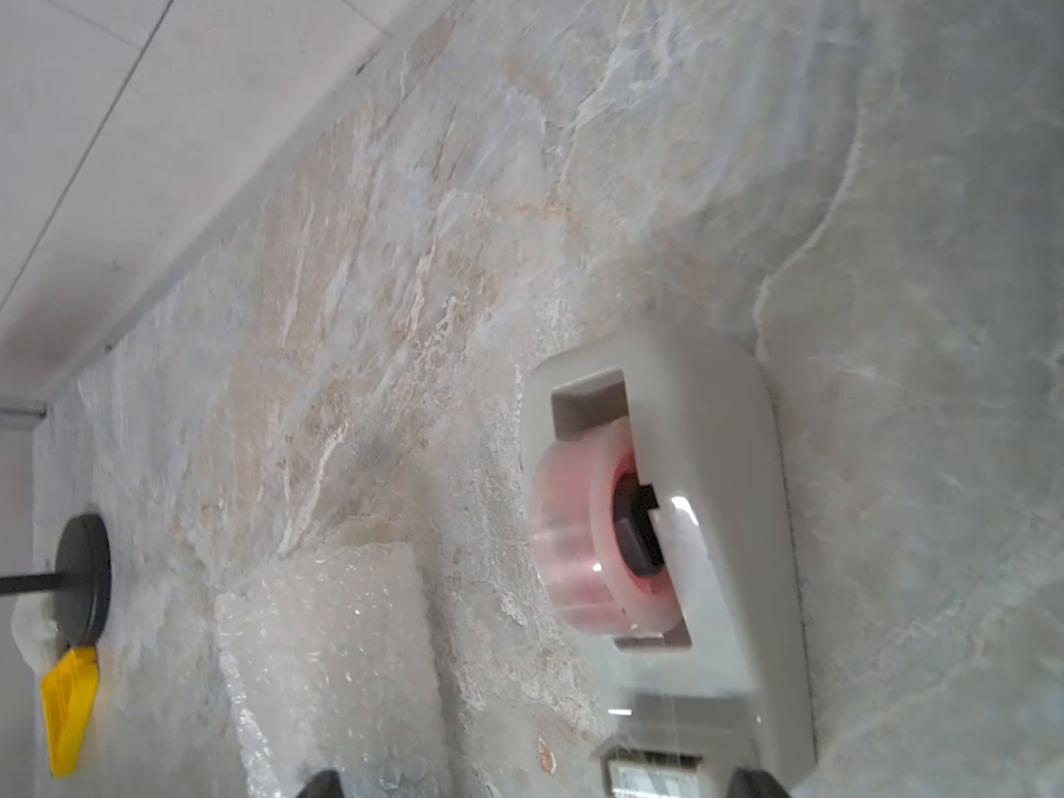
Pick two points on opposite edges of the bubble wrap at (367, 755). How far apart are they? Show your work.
Actual span ≈ 7.2 cm
Edge pixels: (248, 776), (444, 743)
Apparent span = √((444 - 248)² + (776 - 743)²) = 199 px
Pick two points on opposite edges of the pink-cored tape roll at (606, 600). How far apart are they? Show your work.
Actual span ≈ 4.7 cm
Edge pixels: (568, 440), (621, 634)
Apparent span = √((621 - 568)² + (634 - 440)²) = 201 px
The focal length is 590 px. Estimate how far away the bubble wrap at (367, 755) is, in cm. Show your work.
Distance from the camera = focal length × actual span / apparent span = 590 × 7.2 / 199 = 21.3 cm
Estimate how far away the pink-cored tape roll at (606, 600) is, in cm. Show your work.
Distance from the camera = focal length × actual span / apparent span = 590 × 4.7 / 201 = 13.8 cm
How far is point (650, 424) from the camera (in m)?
0.14
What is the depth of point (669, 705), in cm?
15.7
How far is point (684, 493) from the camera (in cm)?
13.9
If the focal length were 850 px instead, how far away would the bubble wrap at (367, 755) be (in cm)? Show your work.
Distance from the camera = focal length × actual span / apparent span = 850 × 7.2 / 199 = 30.8 cm
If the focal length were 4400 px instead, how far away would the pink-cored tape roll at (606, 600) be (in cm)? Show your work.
Distance from the camera = focal length × actual span / apparent span = 4400 × 4.7 / 201 = 102.9 cm
